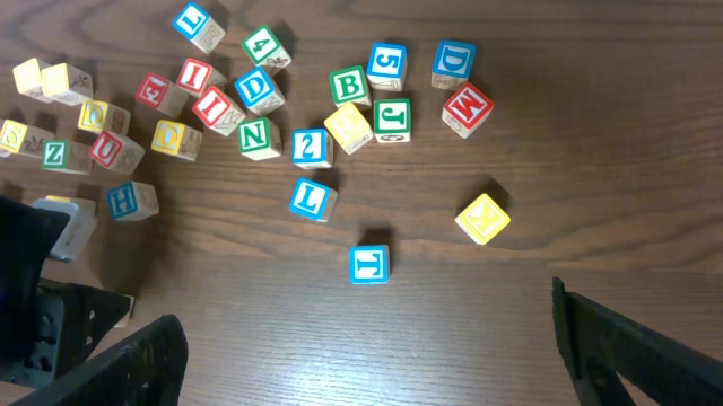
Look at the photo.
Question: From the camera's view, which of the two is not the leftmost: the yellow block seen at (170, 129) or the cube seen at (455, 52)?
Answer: the cube

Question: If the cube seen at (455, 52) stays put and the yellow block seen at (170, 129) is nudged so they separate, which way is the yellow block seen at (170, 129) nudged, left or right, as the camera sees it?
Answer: left

